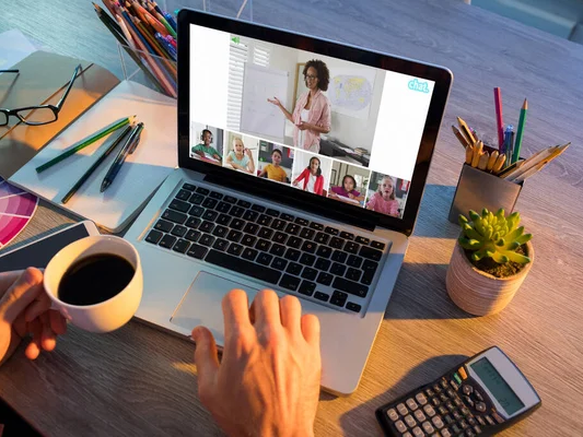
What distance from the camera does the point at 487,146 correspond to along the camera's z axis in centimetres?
90

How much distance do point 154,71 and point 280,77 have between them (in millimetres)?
399

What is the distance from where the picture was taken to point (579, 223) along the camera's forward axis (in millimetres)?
971

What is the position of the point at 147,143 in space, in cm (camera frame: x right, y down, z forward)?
(-27, -14, 105)

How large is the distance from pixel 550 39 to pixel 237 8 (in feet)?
2.49

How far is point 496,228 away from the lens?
76cm

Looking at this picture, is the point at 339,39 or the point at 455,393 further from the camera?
the point at 339,39

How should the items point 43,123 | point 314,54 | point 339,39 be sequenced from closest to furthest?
point 314,54 → point 43,123 → point 339,39

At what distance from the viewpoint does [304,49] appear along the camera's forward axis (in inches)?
31.6

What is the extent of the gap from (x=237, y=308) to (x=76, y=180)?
17.9 inches

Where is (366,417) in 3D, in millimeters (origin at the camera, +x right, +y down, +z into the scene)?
(97, 257, 726)

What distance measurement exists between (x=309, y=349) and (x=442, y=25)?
982mm

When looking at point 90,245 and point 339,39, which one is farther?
point 339,39

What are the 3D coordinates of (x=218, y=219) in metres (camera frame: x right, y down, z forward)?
(-0.12, 0.00, 0.91)

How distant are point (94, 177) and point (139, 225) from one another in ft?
0.53

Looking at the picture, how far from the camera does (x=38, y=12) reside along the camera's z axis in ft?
4.50

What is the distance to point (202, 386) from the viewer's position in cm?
68

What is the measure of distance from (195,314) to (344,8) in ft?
3.09

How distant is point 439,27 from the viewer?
1.37m

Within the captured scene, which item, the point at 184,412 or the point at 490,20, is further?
the point at 490,20

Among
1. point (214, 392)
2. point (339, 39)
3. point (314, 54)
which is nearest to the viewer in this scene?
point (214, 392)

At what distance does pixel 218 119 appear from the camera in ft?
2.96

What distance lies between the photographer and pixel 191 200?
3.06 ft
